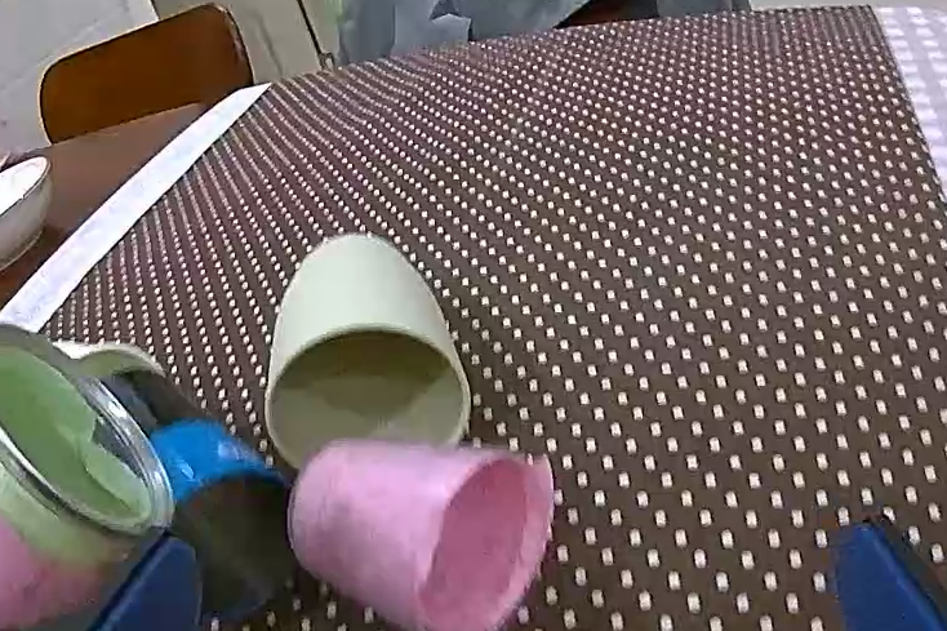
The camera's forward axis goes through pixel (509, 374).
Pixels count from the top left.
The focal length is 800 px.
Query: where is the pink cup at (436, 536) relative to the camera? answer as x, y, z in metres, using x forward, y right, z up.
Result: 0.226, -0.023, -0.066
